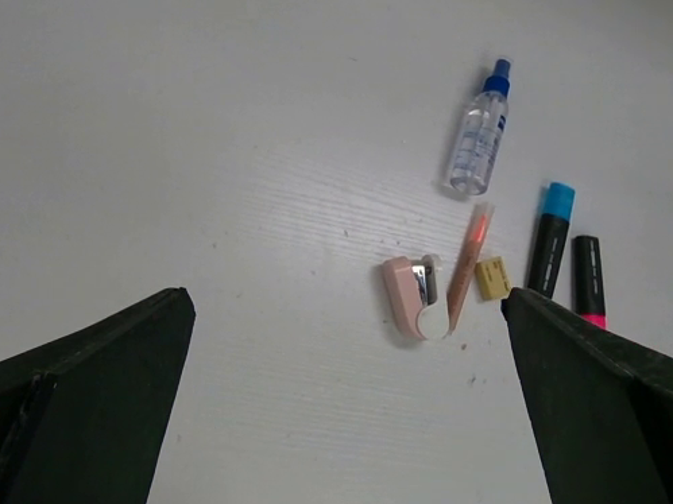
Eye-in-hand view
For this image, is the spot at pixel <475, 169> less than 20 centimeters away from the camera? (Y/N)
N

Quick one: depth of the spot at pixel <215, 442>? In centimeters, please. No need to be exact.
Estimated at 35 centimeters.

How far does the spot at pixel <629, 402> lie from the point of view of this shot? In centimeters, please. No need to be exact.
8 centimeters.

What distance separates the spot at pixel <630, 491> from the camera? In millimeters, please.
Looks like 80 millimeters.

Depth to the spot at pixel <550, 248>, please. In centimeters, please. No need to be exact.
44 centimeters from the camera.

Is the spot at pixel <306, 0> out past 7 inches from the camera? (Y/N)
Y

